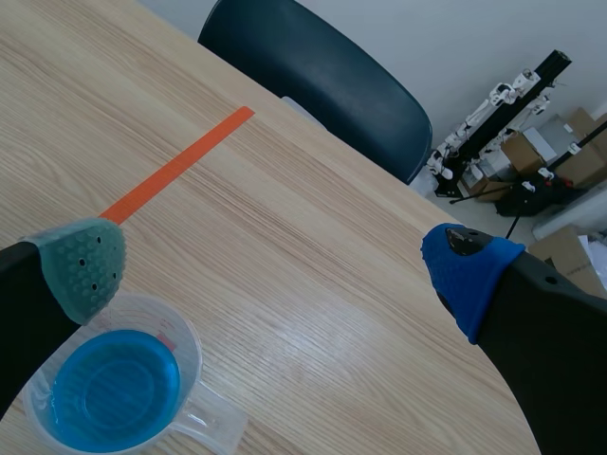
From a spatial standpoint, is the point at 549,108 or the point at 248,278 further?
the point at 549,108

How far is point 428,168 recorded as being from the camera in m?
1.750

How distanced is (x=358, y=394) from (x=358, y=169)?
12.15 inches

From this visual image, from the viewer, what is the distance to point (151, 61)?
492 mm

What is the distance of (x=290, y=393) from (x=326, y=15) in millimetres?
1181

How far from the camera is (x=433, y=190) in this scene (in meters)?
1.765

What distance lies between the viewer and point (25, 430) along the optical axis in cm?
24.3

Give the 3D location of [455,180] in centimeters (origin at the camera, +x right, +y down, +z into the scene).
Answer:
(71.3, -22.0, 180.7)

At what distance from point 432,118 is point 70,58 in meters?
1.521

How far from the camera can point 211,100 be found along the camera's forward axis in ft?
1.624

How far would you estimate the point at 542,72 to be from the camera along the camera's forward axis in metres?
1.417

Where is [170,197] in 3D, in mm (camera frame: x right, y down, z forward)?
(-146, -29, 388)

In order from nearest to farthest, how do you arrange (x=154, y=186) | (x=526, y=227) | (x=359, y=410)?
(x=359, y=410) → (x=154, y=186) → (x=526, y=227)

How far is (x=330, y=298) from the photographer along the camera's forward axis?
1.312ft

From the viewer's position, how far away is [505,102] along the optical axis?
1.519 m

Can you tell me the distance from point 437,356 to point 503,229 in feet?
5.654

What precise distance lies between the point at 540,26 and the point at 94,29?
5.091 ft

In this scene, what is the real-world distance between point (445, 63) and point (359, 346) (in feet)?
4.526

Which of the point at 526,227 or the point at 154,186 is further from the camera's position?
the point at 526,227

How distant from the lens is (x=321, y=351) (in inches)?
14.27

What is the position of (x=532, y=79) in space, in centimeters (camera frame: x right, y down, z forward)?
(86.8, -57.1, 142.6)

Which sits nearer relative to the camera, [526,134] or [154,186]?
[154,186]

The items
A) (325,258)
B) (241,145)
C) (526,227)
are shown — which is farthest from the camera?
(526,227)
